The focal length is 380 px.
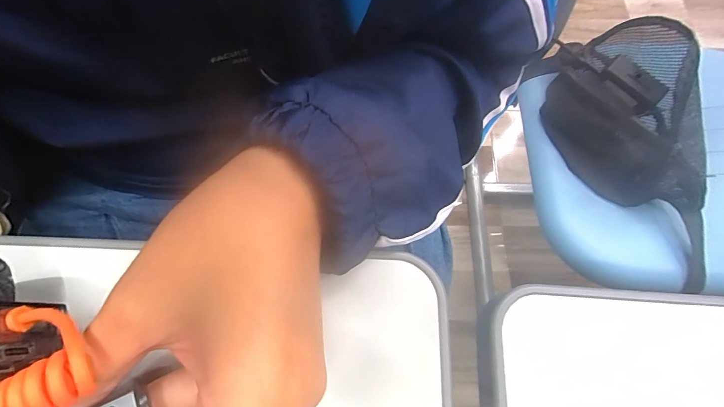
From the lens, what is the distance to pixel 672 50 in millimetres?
441

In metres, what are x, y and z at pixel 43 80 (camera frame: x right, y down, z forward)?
(-0.184, -0.071, 0.216)

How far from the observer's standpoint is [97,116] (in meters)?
0.246

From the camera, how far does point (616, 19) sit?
1056mm

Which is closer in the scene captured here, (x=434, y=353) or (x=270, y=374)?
(x=270, y=374)

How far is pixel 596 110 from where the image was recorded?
469 mm

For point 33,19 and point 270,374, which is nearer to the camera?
point 270,374

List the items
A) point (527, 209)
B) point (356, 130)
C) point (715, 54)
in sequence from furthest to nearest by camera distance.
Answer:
point (527, 209), point (715, 54), point (356, 130)

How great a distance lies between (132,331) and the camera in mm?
112

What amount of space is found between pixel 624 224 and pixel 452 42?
0.368 m

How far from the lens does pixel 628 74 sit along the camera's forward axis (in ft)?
1.605

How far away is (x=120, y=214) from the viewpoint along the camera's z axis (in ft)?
1.094

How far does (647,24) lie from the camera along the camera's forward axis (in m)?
0.474

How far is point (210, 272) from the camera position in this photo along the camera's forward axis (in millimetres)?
112

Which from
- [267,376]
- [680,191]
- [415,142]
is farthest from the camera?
[680,191]

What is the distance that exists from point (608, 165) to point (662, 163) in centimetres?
5.1

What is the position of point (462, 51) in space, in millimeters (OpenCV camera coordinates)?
(59, -90, 225)

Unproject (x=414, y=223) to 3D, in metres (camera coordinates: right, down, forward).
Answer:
(0.025, 0.009, 0.182)

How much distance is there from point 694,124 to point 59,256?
57.2 centimetres

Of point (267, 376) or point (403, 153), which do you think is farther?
point (403, 153)

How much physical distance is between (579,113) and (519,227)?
0.381 metres

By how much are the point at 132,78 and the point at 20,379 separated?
0.593ft

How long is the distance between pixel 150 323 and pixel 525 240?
0.800m
